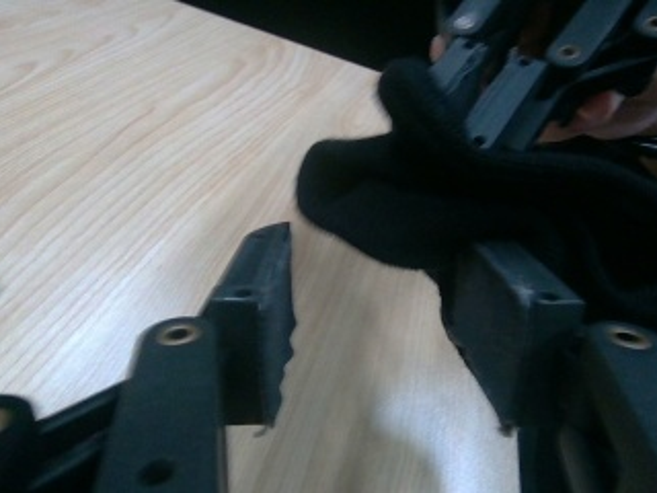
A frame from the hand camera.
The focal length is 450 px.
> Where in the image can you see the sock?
473,194
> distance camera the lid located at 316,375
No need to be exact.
No lid in this image.
